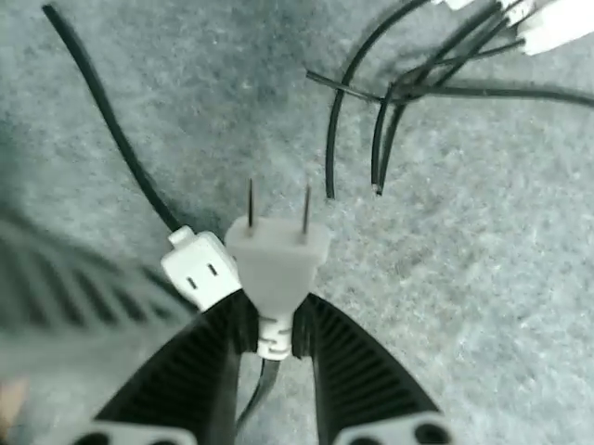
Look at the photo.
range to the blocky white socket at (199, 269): 20.5 cm
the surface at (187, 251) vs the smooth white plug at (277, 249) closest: the smooth white plug at (277, 249)
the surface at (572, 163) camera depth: 24.0 cm
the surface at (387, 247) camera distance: 23.1 cm
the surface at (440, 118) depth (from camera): 23.1 cm
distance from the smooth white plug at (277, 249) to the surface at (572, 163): 22.0 cm
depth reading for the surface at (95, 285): 21.7 cm
